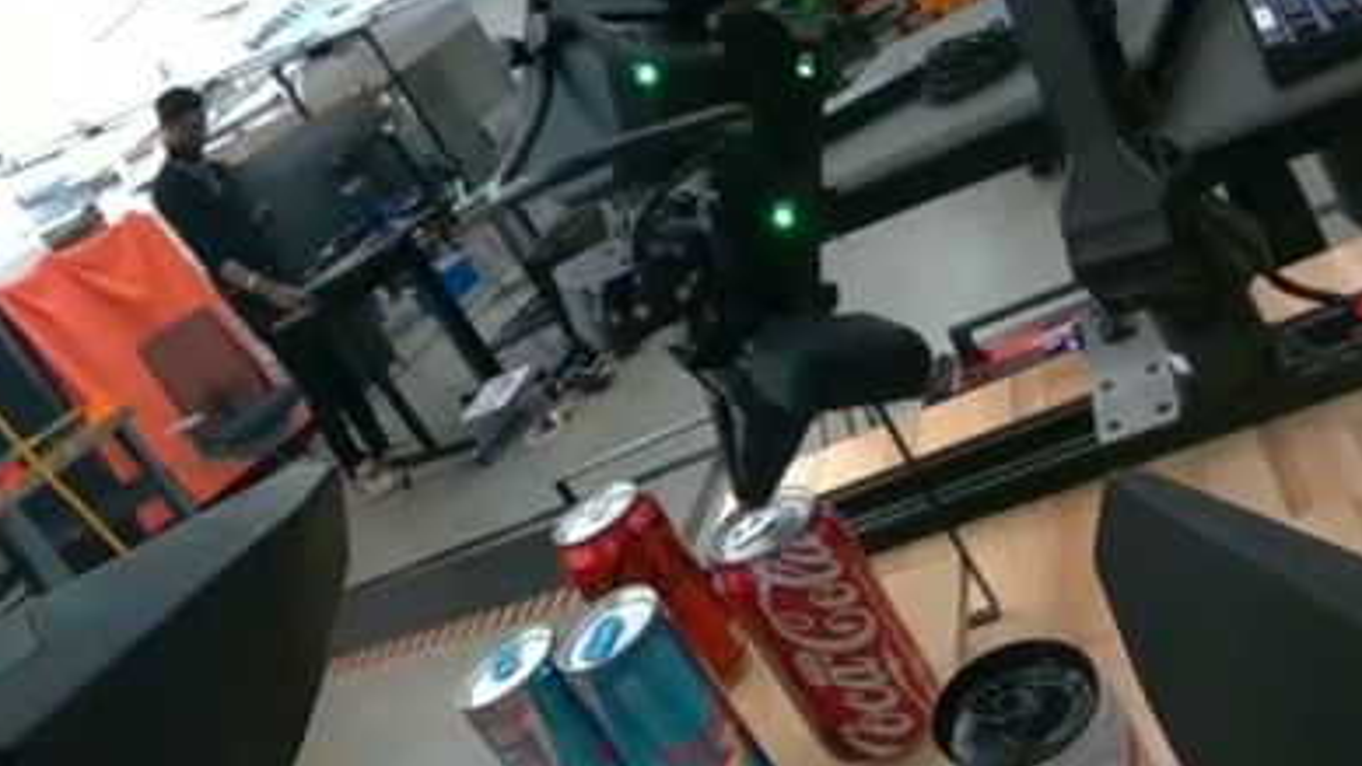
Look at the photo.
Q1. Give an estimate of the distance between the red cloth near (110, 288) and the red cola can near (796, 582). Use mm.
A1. ~4723mm.

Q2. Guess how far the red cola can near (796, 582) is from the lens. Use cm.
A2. ~50.2cm.

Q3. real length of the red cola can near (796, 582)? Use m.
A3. ~0.131m.

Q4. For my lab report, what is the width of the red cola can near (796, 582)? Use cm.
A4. ~6.1cm.

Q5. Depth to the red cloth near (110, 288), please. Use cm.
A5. ~467.7cm.

